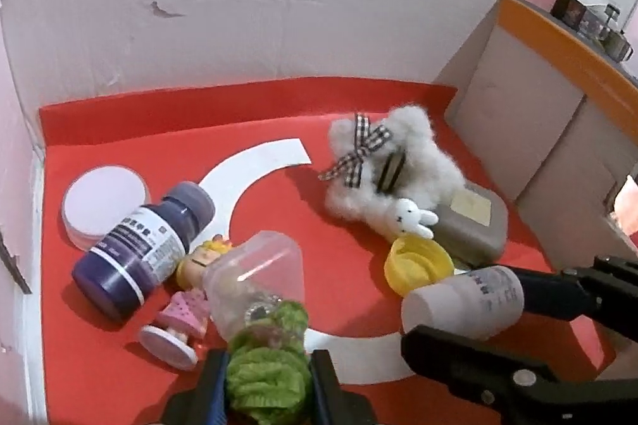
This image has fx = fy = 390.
How far is it from the crinkled green paper ball at column 271, row 381 over to the white round lid at column 104, row 206 in m? Around 0.098 m
How far is it from the dark purple plastic bottle at column 141, row 255 over to the small pink-dressed figurine at column 182, row 321 in m? Around 0.026 m
What's the camera's distance to the dark purple plastic bottle at column 141, row 255 in m? Around 0.123 m
For a two-finger grasp, how wide is the dark purple plastic bottle at column 141, row 255 in m? Around 0.026 m
Range to the small pink-dressed figurine at column 182, row 321 in m? Around 0.119 m
